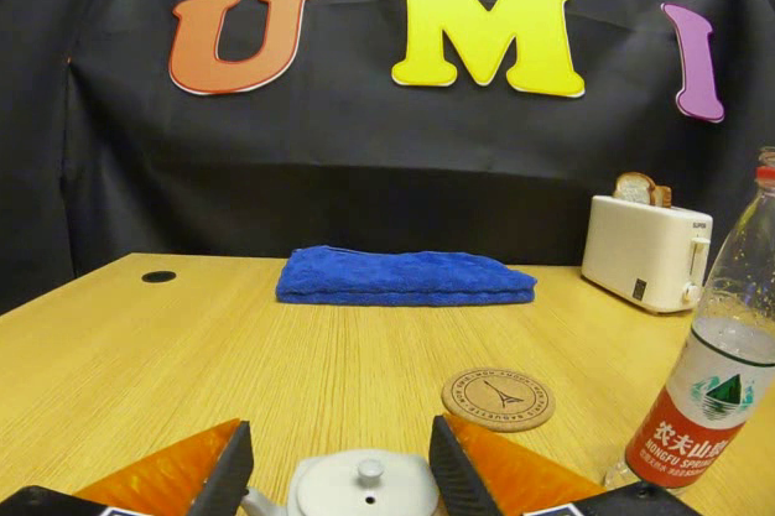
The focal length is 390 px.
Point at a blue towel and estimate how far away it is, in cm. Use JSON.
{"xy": [329, 275], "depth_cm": 49.9}
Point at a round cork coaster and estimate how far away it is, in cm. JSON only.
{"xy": [500, 399], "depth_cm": 26.9}
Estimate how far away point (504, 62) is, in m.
0.553
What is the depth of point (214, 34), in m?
0.631
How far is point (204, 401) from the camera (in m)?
0.268
